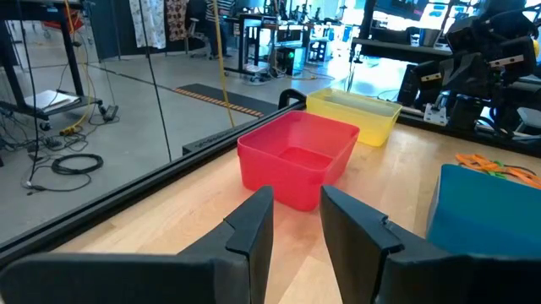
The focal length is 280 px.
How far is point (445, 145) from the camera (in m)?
0.59
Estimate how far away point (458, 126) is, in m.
0.64
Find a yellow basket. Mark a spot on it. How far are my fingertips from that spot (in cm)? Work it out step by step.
Where the fingertips would meet: pixel (298, 202), depth ≈ 11.0 cm
Yellow basket: pixel (339, 110), depth ≈ 56.1 cm
Ahead = object depth - fingertip depth = 56.1 - 11.0 = 45.1 cm
Right of the fingertips ≈ 12.6 cm
Down from the fingertips ≈ -11.0 cm
Total distance = sqrt(ahead^2 + right^2 + down^2) = sqrt(45.1^2 + 12.6^2 + (-11.0)^2) = 48.1 cm
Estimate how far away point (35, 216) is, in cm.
147.5
